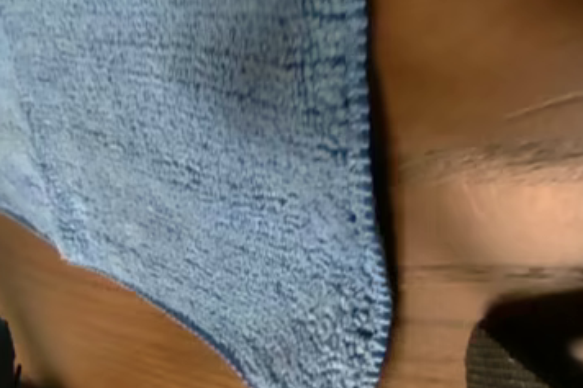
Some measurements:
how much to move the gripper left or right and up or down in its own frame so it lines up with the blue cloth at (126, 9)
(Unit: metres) Move 0.025 m left and 0.053 m up.
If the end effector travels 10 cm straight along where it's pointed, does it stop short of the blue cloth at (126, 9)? nope
